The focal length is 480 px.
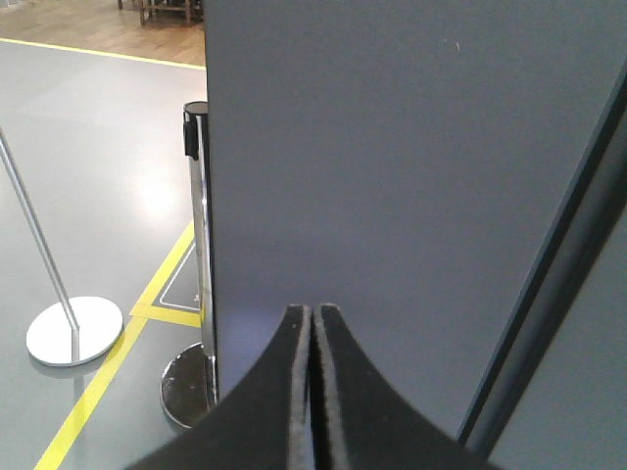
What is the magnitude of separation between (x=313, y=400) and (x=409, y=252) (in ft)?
1.527

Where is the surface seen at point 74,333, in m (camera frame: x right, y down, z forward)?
(-0.748, 0.356, 1.532)

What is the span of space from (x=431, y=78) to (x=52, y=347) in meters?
1.472

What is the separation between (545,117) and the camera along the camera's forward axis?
0.447 m

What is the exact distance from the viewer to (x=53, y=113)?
2.960 metres

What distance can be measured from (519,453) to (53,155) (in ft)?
8.359

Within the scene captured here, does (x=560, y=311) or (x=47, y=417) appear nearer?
(x=560, y=311)

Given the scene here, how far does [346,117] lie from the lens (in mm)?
476

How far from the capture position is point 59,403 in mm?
1377

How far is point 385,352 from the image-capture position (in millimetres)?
653

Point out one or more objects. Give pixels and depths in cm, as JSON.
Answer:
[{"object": "fridge", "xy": [391, 177], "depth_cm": 50.6}]

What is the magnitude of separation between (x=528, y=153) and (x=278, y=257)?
0.977 ft

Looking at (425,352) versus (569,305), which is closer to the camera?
(569,305)

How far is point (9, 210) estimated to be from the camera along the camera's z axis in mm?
2121

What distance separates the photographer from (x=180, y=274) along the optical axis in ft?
6.031

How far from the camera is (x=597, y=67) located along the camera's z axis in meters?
0.416

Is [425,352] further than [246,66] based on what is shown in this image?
Yes

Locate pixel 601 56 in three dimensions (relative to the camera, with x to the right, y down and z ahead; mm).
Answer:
(240, -137, 410)
